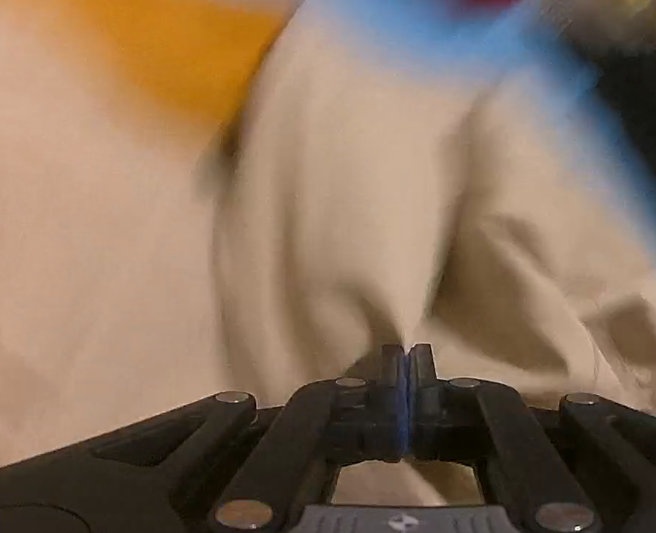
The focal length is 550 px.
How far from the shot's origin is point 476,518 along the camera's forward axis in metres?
0.062

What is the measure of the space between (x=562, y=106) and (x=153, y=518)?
0.740 m

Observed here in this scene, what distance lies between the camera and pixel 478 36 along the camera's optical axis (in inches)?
23.48

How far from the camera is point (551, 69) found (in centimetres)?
72.9

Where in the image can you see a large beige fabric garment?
(349, 204)

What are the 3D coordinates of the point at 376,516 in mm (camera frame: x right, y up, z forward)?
(5, -32, 64)

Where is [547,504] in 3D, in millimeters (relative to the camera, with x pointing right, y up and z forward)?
(27, -32, 62)

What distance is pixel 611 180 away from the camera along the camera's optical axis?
0.656 metres

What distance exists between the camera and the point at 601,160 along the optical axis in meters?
0.673

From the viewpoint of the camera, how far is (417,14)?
0.516 meters

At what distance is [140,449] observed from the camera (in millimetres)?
84

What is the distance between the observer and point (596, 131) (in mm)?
726
